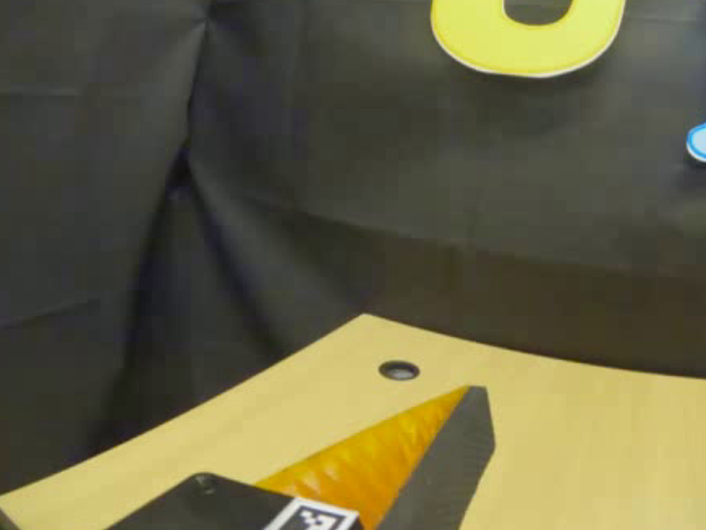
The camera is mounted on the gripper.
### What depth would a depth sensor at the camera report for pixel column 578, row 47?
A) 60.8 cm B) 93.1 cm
A

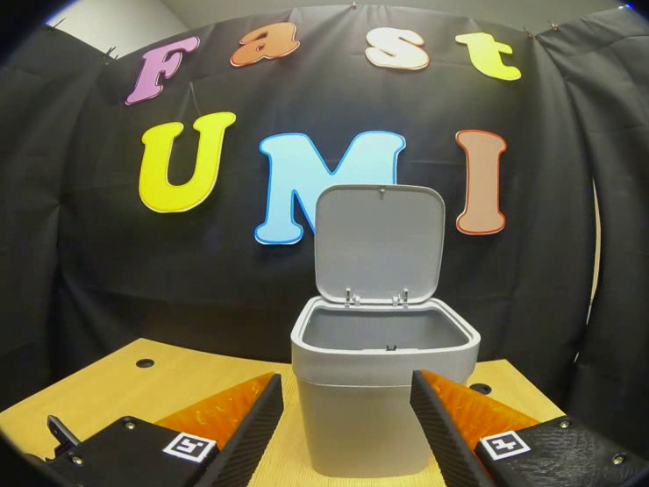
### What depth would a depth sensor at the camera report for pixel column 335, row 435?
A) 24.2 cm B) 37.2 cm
A

